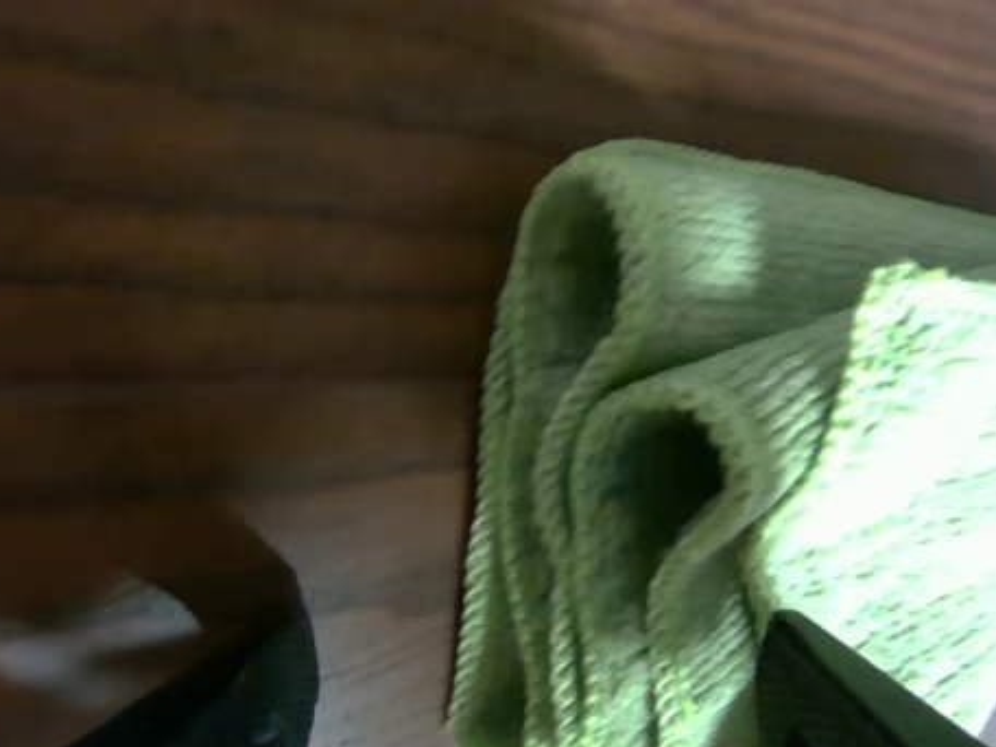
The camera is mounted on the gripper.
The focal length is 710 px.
relative position of the green cloth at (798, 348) wrt fingertips in gripper coords
Travel 3.6 cm right, 3.7 cm up and 1.4 cm forward.
